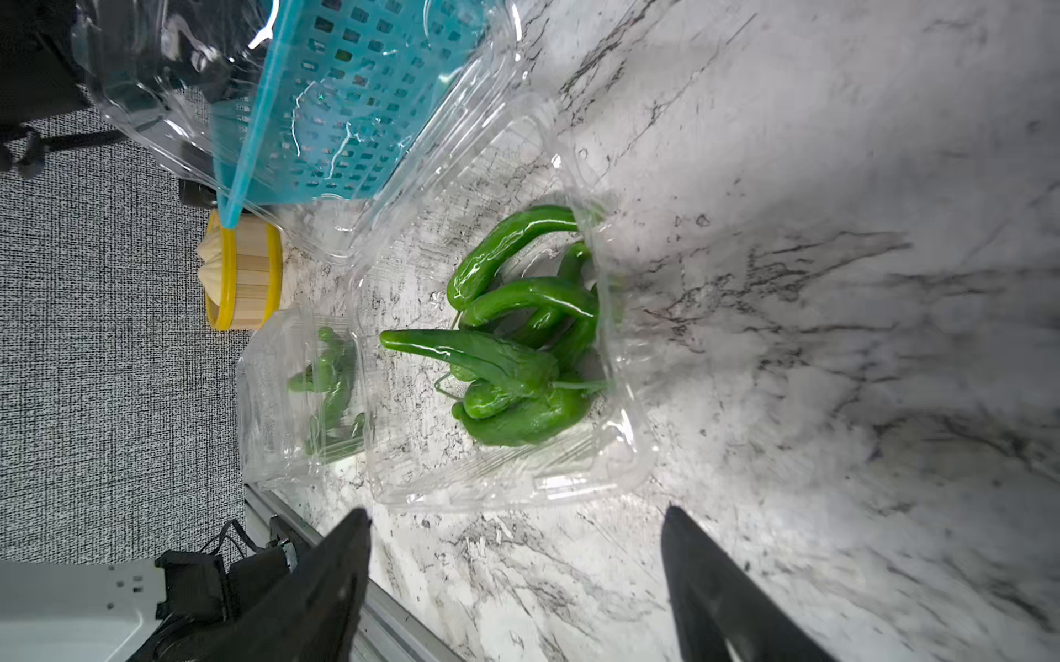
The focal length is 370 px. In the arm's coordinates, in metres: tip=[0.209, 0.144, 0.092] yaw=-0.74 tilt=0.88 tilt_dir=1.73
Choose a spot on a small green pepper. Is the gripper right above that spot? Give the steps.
Small green pepper: pixel (524, 226)
Where the gripper would land: (654, 457)
Offset right in the image ≈ -0.057 m
Offset up in the image ≈ 0.097 m
Image right, in the arm's axes = (cos(yaw), sin(yaw)) = (cos(-0.74), sin(-0.74)) = (0.738, -0.674)
Image up, in the arm's axes = (-sin(yaw), cos(yaw)) = (0.674, 0.738)
Move = offset right × image right + offset up × image up = -0.057 × (0.738, -0.674) + 0.097 × (0.674, 0.738) = (0.023, 0.110) m
Goal = tip + move = (0.209, 0.144) + (0.023, 0.110) = (0.232, 0.254) m
Length of the move = √(0.023² + 0.110²) = 0.112 m
Lined up (within 0.02 m)? 0.112 ≥ 0.02, so no
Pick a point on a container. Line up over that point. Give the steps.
Container: pixel (432, 470)
Where the gripper would land: (654, 457)
Offset right in the image ≈ -0.165 m
Offset up in the image ≈ -0.045 m
Image right, in the arm's axes = (cos(yaw), sin(yaw)) = (cos(-0.74), sin(-0.74)) = (0.738, -0.674)
Image up, in the arm's axes = (-sin(yaw), cos(yaw)) = (0.674, 0.738)
Move = offset right × image right + offset up × image up = -0.165 × (0.738, -0.674) + (-0.045) × (0.674, 0.738) = (-0.152, 0.078) m
Goal = tip + move = (0.209, 0.144) + (-0.152, 0.078) = (0.057, 0.222) m
Length of the move = √((-0.152)² + 0.078²) = 0.171 m
Already lined up (within 0.02 m)? 0.171 ≥ 0.02, so no
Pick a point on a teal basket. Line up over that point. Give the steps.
Teal basket: pixel (362, 67)
Where the gripper would land: (654, 457)
Offset right in the image ≈ -0.133 m
Offset up in the image ≈ 0.182 m
Image right, in the arm's axes = (cos(yaw), sin(yaw)) = (cos(-0.74), sin(-0.74)) = (0.738, -0.674)
Image up, in the arm's axes = (-sin(yaw), cos(yaw)) = (0.674, 0.738)
Move = offset right × image right + offset up × image up = -0.133 × (0.738, -0.674) + 0.182 × (0.674, 0.738) = (0.025, 0.224) m
Goal = tip + move = (0.209, 0.144) + (0.025, 0.224) = (0.234, 0.368) m
Length of the move = √(0.025² + 0.224²) = 0.225 m
Already lined up (within 0.02 m)? 0.225 ≥ 0.02, so no
